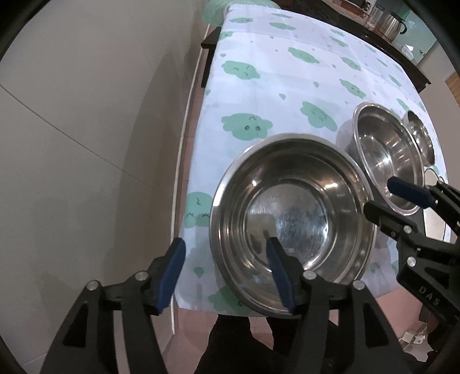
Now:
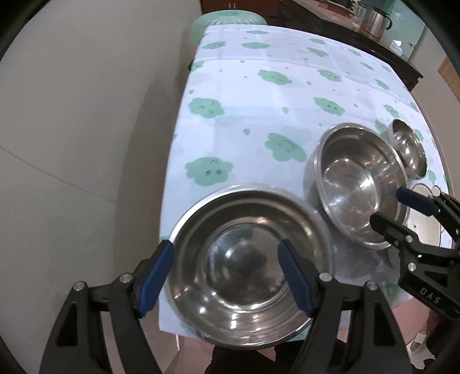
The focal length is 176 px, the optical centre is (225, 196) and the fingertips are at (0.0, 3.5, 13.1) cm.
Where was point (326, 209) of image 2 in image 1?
[367, 171]
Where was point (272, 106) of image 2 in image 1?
[304, 79]
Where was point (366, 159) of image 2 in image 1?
[386, 140]
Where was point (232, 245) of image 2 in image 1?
[274, 201]
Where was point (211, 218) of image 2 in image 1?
[258, 169]
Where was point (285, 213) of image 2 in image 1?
[331, 167]
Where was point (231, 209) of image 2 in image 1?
[278, 161]
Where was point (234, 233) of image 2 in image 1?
[276, 189]
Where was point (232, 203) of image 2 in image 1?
[281, 153]
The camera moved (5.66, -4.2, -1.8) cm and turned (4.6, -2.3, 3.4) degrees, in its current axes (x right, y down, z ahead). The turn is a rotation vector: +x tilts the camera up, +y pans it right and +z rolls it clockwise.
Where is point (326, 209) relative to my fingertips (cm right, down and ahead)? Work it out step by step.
Same point in image 1: (367, 171)
Lens distortion: too large to triangulate
Depth by eye ~ 16.7 cm
Right of the camera ~ 10.9 cm
Down from the camera ~ 1.3 cm
Offset = (right, down, depth) - fingertips = (10.9, 1.3, 16.7) - (0.0, 3.5, 13.1) = (10.9, -2.2, 3.6) cm
Between the fingers? no
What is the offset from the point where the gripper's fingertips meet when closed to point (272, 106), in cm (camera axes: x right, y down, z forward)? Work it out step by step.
Same point in image 1: (304, 79)
Lens distortion: too large to triangulate
Depth by eye ~ 26.7 cm
Right of the camera ~ 8.2 cm
Down from the camera ~ -15.6 cm
Offset = (right, down, depth) - fingertips = (8.2, -15.6, 26.7) - (0.0, 3.5, 13.1) = (8.2, -19.1, 13.6) cm
Between the fingers? no
